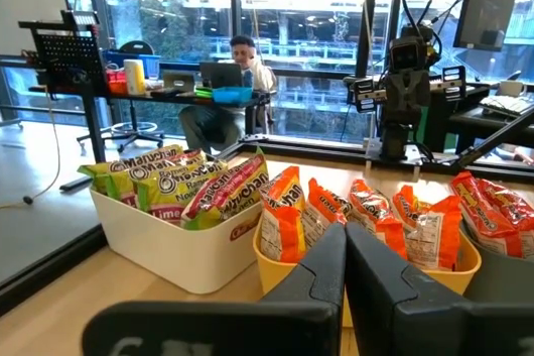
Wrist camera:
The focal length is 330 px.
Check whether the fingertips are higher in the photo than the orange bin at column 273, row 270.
yes

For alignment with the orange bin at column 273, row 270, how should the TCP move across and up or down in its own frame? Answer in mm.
left by 44 millimeters, then down by 120 millimeters

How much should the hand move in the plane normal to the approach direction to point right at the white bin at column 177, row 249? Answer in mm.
left by 143 millimeters, then down by 121 millimeters

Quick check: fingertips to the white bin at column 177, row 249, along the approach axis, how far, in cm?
18.1 centimeters

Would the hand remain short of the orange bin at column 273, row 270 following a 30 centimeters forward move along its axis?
no

